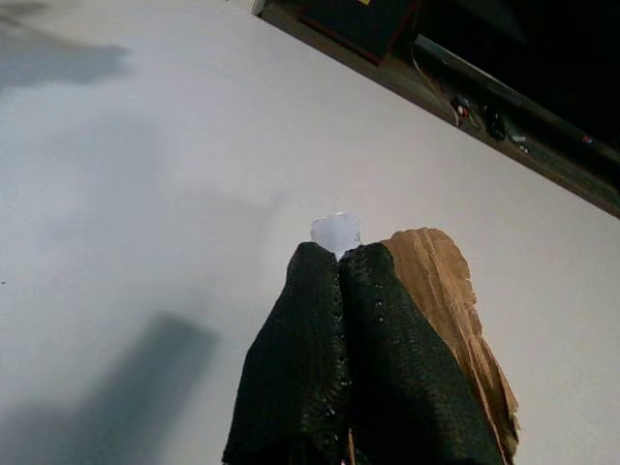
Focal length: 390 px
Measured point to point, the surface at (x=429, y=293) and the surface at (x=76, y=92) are 10.5 inches apart.
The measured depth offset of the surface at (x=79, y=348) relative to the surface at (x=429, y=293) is 1.6 inches.
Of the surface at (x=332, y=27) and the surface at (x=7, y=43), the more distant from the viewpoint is the surface at (x=332, y=27).
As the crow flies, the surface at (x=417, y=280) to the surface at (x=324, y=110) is 12.6 inches.
